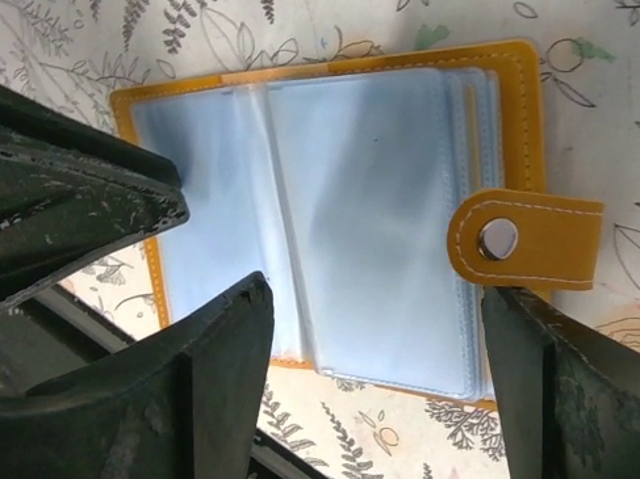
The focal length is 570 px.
1. Where is the card holder at (341, 156) left-right relative to the gripper fingers, and how far? Report lengths in mm.
10 mm to the left
2. Tool tip moves 20 mm along its heading. Still short of the card holder at (341, 156) afterwards?
A. No
B. Yes
B
